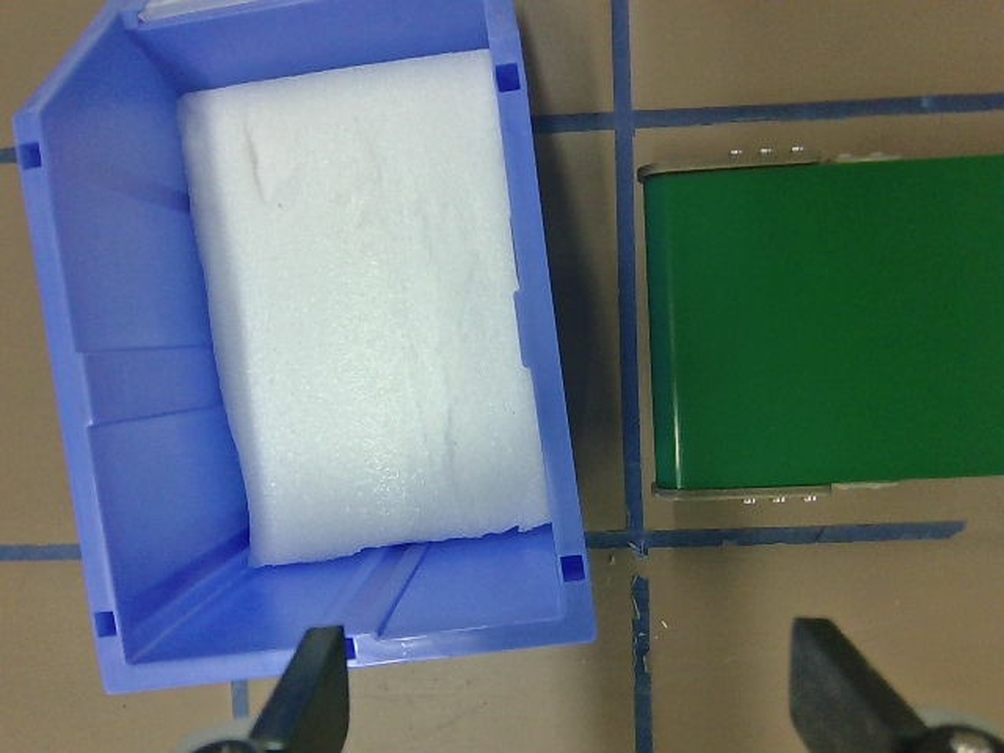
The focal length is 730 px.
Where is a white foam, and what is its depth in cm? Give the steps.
Location: (350, 200)
Edge pixels: (332, 70), (400, 541)
Size in the image = √((400 - 332)² + (541 - 70)²) = 476 px
Physical size ≈ 25.1 cm
Distance = focal length · physical size / size in the image = 730 · 25.1 / 476 = 38.5 cm
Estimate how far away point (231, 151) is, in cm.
38.5
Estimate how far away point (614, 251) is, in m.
0.406
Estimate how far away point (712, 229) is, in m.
0.334
